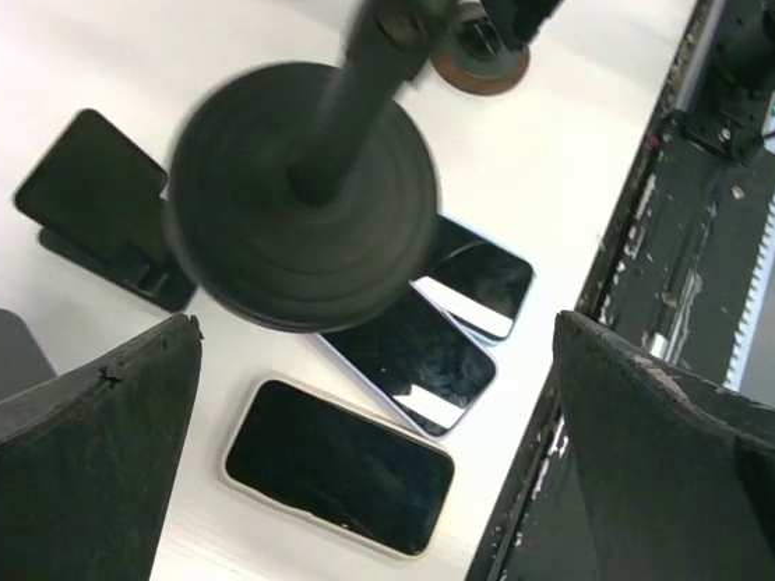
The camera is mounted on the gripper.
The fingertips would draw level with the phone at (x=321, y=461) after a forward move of 0.064 meters.
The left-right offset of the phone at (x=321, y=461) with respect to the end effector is 0.038 meters left.
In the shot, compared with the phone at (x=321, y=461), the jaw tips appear higher.
